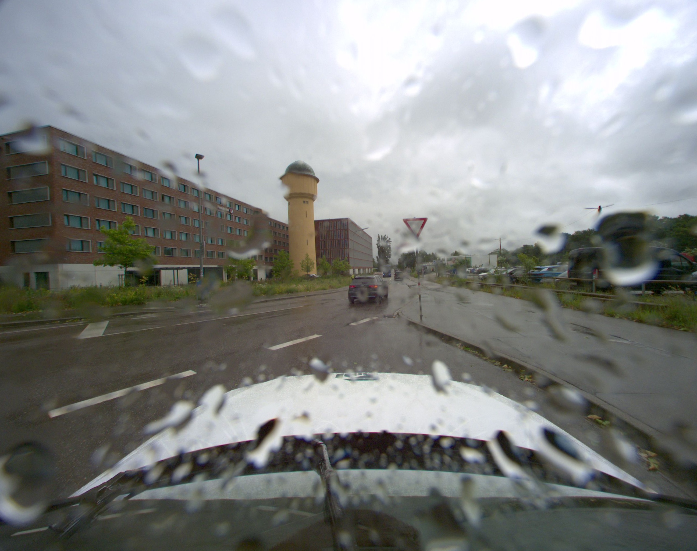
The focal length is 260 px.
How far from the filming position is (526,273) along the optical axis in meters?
17.3

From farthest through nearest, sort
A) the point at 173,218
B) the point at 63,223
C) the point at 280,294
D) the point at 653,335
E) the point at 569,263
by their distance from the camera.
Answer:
the point at 173,218 → the point at 63,223 → the point at 280,294 → the point at 569,263 → the point at 653,335

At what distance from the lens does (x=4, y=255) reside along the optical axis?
33020mm

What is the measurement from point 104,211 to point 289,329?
44774 mm

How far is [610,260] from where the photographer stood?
12.5 metres

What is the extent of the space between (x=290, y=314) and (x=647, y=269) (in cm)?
1654

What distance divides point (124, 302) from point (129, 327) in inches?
333

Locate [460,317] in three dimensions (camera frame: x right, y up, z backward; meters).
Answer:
(3.09, -1.24, -7.53)

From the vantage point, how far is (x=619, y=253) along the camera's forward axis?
12499 millimetres

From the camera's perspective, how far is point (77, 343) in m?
6.00

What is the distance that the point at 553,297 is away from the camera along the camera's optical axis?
9.52m

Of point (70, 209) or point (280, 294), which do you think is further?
point (70, 209)

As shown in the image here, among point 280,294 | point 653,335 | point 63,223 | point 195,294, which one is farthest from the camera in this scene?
point 63,223

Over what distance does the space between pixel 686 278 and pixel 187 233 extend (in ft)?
195

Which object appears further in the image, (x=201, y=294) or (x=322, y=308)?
(x=201, y=294)

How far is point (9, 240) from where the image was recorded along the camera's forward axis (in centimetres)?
3273

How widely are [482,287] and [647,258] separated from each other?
8.21 meters

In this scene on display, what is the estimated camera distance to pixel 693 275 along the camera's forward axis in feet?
27.9

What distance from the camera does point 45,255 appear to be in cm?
3162

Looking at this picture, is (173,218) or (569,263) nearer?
(569,263)

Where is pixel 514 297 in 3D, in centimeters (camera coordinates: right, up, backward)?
(727, -107, -1178)

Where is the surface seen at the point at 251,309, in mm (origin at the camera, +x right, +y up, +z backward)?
(-4505, -1560, -11496)

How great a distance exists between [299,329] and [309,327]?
0.27 meters
